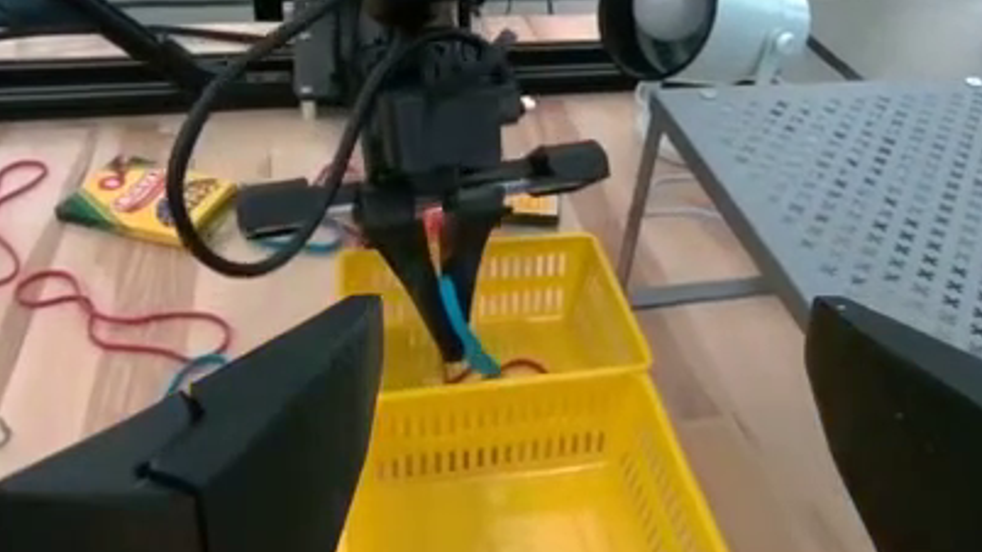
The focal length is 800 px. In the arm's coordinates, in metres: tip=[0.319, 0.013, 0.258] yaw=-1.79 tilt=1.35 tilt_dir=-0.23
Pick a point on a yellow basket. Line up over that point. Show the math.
Yellow basket: at (528, 506)
Where the gripper would land: below the picture
Offset right in the picture ~ 0.009 m
Offset up in the picture ~ 0.161 m
Picture right, in the arm's axes = (cos(yaw), sin(yaw)) = (cos(-1.79), sin(-1.79)) = (-0.217, -0.976)
Picture up, in the arm's axes = (-sin(yaw), cos(yaw)) = (0.976, -0.217)
Move = offset right * picture right + offset up * picture up = 0.009 * (-0.217, -0.976) + 0.161 * (0.976, -0.217) = (0.155, -0.044) m
Goal = tip + move = (0.319, 0.013) + (0.155, -0.044) = (0.474, -0.031) m
Length of the move = sqrt(0.155**2 + (-0.044)**2) = 0.161 m
Lined up already (within 0.02 m)? 0.161 >= 0.02, so no
